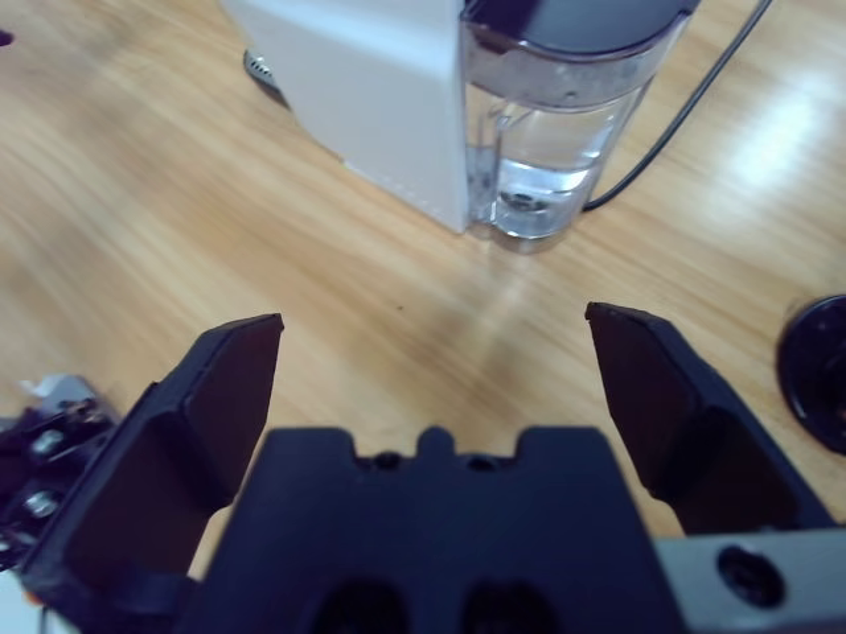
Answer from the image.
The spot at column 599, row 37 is 168 millimeters above the table.
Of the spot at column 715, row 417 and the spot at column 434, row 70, the spot at column 715, row 417 is higher.
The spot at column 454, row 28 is 162 millimeters above the table.
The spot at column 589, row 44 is 168 millimeters above the table.
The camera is 283 millimeters above the table.
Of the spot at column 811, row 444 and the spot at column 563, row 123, the spot at column 811, row 444 is lower.
